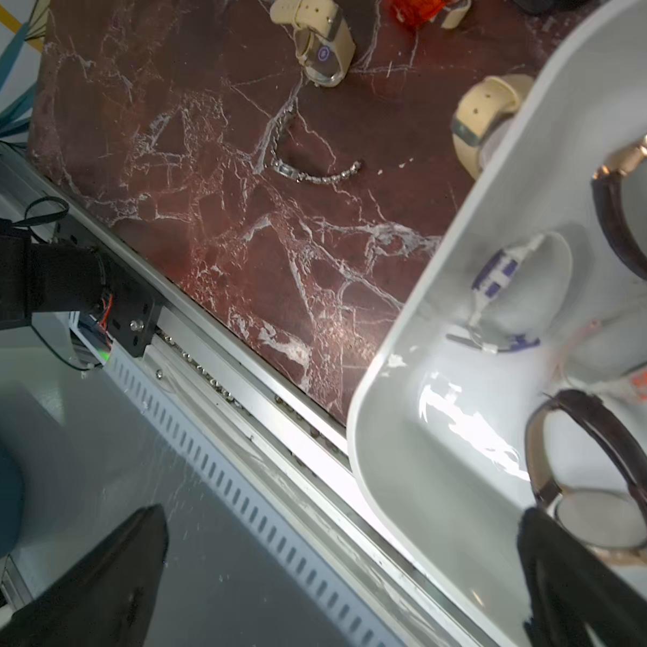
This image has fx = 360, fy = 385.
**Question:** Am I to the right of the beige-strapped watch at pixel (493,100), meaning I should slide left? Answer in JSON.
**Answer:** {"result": false}

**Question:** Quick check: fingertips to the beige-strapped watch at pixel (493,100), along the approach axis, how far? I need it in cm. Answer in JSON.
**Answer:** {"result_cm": 10.1}

